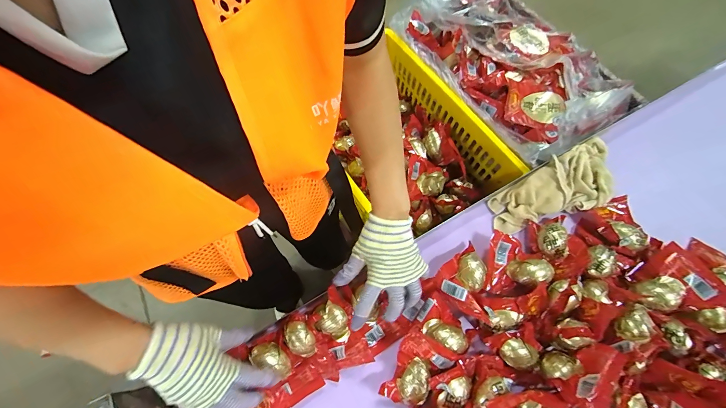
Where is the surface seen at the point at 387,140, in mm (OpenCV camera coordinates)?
(31, -79, 383)

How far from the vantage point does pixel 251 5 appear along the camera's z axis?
17.4 cm

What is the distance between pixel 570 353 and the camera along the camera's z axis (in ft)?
1.406

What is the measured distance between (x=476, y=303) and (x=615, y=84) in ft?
1.682

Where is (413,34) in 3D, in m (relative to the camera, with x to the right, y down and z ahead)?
(0.112, -0.374, 0.678)

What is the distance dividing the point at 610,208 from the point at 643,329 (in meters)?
0.202

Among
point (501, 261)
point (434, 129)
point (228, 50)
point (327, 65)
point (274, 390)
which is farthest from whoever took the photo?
point (434, 129)

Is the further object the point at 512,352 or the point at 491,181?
the point at 491,181

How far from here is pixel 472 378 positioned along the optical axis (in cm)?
43.6

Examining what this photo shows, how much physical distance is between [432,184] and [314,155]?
1.392ft

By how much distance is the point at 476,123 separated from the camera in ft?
2.034

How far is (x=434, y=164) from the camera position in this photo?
67.0cm

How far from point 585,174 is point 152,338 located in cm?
65.4

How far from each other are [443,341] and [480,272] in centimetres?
11.4

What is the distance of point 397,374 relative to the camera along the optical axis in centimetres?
42.6

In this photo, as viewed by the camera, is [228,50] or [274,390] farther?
[274,390]

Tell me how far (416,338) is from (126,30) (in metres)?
0.430

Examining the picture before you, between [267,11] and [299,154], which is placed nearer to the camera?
[267,11]

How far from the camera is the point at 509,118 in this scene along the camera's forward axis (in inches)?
24.29

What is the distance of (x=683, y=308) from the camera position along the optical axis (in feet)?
1.477

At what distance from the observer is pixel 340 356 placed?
443mm

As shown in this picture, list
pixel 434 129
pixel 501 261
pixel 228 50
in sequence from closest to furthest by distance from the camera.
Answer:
pixel 228 50 → pixel 501 261 → pixel 434 129

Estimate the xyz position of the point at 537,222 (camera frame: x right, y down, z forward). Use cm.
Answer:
(29.5, 3.1, 52.0)
